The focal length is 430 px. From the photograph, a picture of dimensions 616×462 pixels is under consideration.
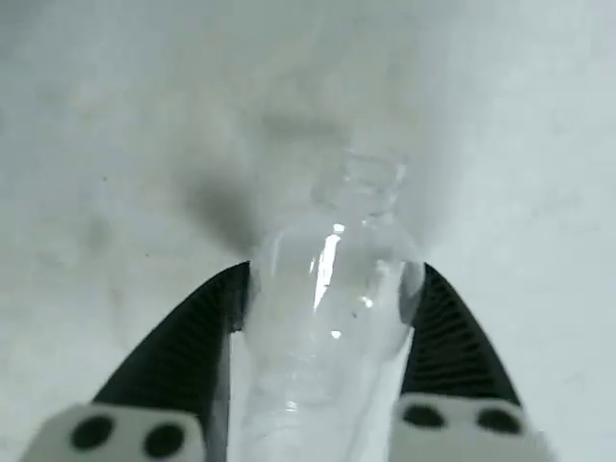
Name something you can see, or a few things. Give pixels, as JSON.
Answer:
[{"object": "clear bottle", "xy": [327, 319]}]

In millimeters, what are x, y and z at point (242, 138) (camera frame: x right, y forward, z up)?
(-21, 119, 26)

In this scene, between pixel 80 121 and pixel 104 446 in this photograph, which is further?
pixel 80 121

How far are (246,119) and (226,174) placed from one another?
1.7 cm

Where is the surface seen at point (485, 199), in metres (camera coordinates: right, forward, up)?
(0.048, 0.125, 0.009)

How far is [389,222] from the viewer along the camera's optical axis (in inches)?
5.01

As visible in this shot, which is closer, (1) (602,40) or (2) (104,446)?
(2) (104,446)

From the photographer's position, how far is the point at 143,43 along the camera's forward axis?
0.359ft

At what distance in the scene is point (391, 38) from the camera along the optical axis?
0.353 feet

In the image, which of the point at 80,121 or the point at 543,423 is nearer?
the point at 80,121

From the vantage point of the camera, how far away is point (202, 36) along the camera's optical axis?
4.27 inches

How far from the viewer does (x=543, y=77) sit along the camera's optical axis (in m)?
0.11

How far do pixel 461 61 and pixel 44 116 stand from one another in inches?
4.38

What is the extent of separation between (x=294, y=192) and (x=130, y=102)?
50 millimetres

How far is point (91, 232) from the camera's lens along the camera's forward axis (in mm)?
134

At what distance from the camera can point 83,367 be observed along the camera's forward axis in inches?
6.24

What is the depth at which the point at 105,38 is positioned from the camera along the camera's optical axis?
4.30 inches

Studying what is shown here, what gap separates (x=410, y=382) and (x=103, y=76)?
0.11m
